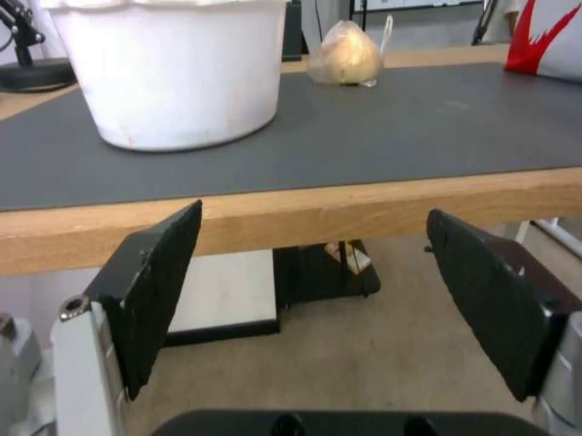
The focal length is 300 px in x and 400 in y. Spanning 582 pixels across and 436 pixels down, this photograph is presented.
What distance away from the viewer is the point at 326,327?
121.1 cm

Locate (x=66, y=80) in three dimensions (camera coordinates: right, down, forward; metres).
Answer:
(-0.443, -0.206, 0.577)

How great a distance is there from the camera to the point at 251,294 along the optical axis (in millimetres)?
1129

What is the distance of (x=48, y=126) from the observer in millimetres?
351

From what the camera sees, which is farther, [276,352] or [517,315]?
[276,352]

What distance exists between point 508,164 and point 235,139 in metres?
0.236

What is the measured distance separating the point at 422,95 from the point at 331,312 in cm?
96.3

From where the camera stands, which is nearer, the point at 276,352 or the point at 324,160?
the point at 324,160

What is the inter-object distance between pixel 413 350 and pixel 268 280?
59.1cm

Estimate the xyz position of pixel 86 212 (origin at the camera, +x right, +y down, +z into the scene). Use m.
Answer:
(-0.143, -0.003, 0.205)

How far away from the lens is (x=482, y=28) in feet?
6.646

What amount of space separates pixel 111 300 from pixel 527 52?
24.68 inches

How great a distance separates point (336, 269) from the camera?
1.355m

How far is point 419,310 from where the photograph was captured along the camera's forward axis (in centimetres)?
126.7

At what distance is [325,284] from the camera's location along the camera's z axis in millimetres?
1287

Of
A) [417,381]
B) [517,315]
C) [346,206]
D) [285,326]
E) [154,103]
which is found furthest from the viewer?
[285,326]

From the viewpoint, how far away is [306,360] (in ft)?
3.649
